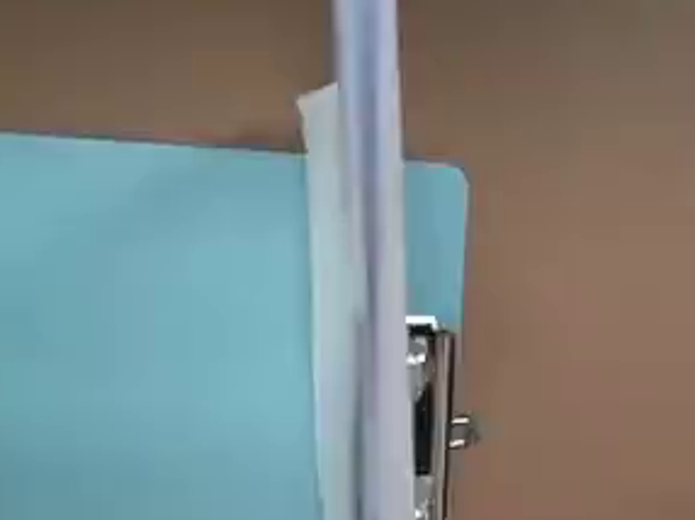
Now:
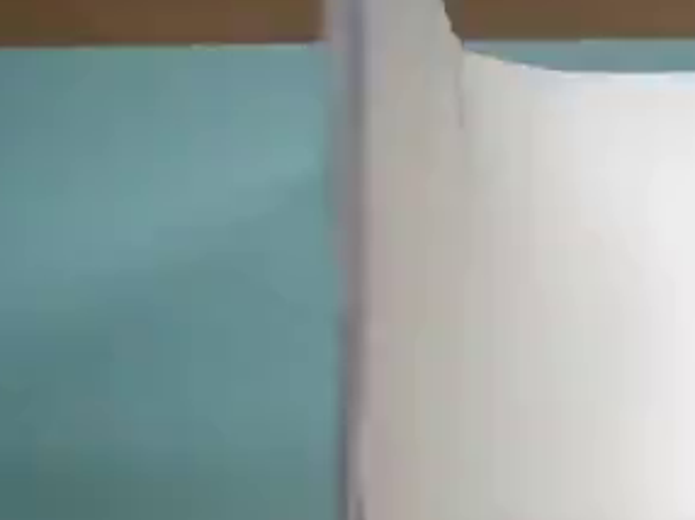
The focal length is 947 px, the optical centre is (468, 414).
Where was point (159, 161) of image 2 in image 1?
out of view
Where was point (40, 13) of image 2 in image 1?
out of view
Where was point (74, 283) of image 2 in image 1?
out of view
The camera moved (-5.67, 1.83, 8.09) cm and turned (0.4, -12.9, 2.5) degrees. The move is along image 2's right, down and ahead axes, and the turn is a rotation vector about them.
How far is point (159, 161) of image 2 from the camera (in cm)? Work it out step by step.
Same point in image 1: out of view, so can't triangulate
Depth ≈ 27.7 cm
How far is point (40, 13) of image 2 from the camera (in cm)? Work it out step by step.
Same point in image 1: out of view, so can't triangulate
Depth ≈ 26.7 cm
